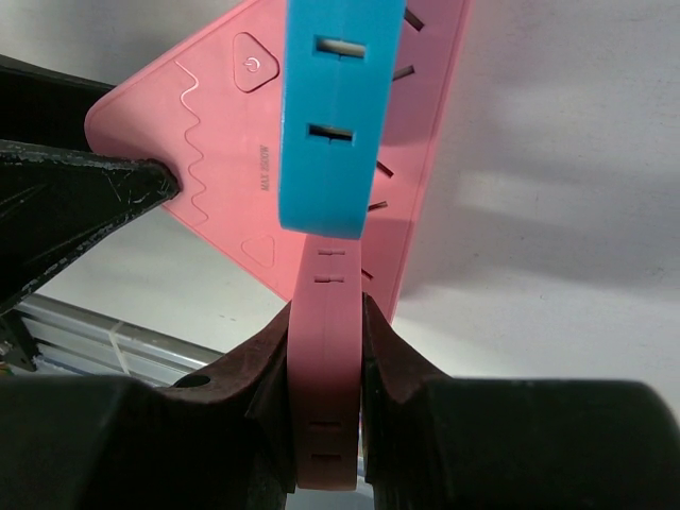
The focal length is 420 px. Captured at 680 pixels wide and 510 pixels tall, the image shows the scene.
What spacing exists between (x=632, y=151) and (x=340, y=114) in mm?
106

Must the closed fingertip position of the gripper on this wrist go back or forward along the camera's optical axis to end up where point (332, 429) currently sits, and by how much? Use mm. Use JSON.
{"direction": "back", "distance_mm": 54}

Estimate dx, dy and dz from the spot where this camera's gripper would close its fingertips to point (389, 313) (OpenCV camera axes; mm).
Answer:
(21, 5, 14)

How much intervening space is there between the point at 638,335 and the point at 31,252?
0.727 feet

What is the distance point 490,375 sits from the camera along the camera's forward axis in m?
0.20

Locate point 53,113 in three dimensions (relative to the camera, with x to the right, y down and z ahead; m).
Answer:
(-0.109, -0.052, 0.153)

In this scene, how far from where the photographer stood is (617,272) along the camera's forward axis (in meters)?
0.15

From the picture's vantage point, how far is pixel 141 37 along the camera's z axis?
171 mm

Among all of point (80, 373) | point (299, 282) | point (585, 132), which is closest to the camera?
point (299, 282)

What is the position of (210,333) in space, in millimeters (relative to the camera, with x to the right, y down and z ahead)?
(-87, 51, 263)

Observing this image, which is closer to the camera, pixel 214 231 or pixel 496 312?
pixel 214 231

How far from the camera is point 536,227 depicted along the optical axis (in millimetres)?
155

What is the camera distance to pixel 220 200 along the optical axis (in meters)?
0.14

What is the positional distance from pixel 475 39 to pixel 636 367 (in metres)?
0.14

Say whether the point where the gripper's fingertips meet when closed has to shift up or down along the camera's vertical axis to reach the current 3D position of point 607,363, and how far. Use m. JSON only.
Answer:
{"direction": "down", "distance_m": 0.028}

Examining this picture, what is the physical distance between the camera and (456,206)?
161 mm

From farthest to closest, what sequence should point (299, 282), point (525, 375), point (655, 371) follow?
point (525, 375)
point (655, 371)
point (299, 282)

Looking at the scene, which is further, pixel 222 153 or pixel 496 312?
pixel 496 312

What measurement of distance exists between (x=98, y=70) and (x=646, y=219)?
231 mm

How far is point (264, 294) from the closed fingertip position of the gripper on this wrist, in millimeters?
88

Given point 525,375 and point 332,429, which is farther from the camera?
point 525,375

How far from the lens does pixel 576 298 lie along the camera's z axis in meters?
0.16

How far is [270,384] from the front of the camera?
80 mm

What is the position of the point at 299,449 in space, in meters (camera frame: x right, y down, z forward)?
(-0.012, 0.046, 0.098)

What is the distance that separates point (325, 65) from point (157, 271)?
212 mm

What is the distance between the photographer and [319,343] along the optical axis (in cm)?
9.0

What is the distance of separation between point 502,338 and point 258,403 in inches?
5.61
